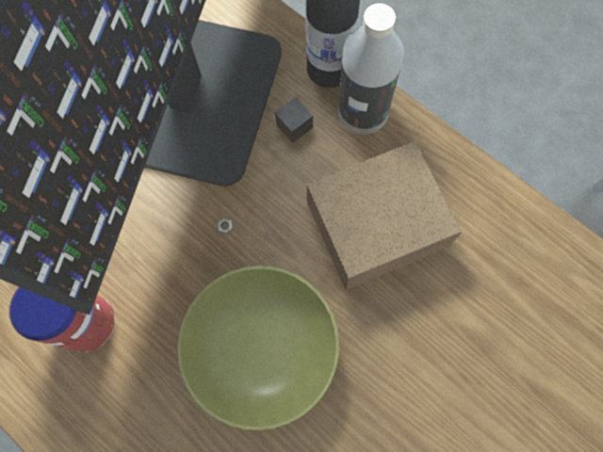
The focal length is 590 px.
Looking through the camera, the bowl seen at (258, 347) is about 26.1 in away.
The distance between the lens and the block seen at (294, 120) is 28.1 in.
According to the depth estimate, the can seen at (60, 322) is 21.9 in from the camera.
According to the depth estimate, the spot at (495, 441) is 24.9 in from the camera.
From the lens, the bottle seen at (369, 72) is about 24.1 in away.
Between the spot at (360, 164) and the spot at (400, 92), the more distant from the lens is the spot at (400, 92).
